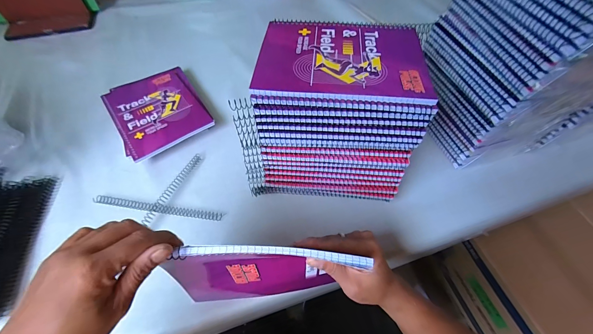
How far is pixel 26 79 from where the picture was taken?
58.6 cm

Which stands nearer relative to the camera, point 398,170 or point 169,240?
point 169,240

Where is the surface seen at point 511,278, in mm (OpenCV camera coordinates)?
(558, 289, 676)

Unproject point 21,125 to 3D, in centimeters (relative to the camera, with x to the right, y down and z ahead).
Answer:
(-53.1, -8.0, 50.4)

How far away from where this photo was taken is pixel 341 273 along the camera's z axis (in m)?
0.268

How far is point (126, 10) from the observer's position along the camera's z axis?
0.746 metres

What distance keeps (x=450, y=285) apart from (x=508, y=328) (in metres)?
0.207

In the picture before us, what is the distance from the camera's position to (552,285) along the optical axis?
658 mm

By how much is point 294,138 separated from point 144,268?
0.199m

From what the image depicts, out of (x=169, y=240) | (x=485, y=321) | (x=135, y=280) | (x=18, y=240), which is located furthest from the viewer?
(x=485, y=321)

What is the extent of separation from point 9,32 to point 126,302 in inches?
34.31

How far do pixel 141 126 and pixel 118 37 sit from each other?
0.398 m

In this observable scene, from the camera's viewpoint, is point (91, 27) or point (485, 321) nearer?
point (91, 27)

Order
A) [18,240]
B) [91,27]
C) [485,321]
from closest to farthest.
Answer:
[18,240] < [91,27] < [485,321]

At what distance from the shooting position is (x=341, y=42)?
1.078 feet

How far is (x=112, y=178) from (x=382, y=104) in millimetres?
445

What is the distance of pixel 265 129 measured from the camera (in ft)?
1.015

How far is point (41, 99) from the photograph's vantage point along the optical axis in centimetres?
55.5

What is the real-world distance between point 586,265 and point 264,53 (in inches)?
41.88

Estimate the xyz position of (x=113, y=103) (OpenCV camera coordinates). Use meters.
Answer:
(-0.354, -0.122, 0.503)

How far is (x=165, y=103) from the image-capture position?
1.665ft

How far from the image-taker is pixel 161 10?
0.771m

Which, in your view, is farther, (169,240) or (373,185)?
(373,185)
